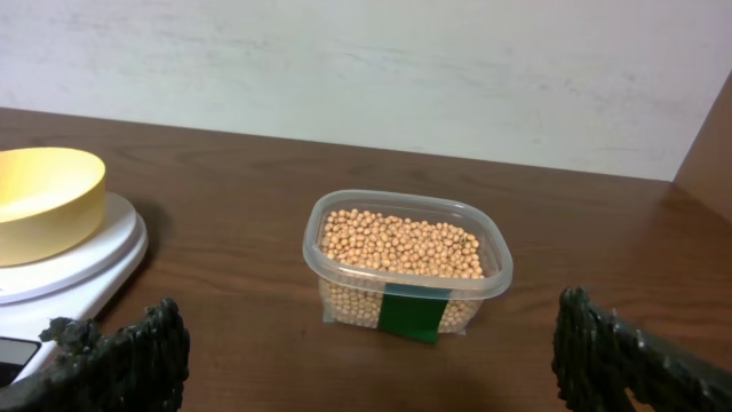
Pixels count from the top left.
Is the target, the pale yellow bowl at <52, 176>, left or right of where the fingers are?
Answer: To reach the pale yellow bowl at <52, 176>, the hand has to go left.
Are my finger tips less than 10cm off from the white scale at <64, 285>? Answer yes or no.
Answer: no
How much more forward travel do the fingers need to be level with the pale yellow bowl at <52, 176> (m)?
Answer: Projected onto the approach axis, the distance from the fingertips to the pale yellow bowl at <52, 176> comes to 0.230m.
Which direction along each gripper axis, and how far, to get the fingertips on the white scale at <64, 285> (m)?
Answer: The hand-frame displacement from the fingertips to the white scale at <64, 285> is 0.216m to the left, 0.092m down and 0.143m forward.
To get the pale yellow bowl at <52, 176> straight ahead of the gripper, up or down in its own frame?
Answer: In gripper coordinates, pointing straight at the pale yellow bowl at <52, 176> requires the gripper to move down.
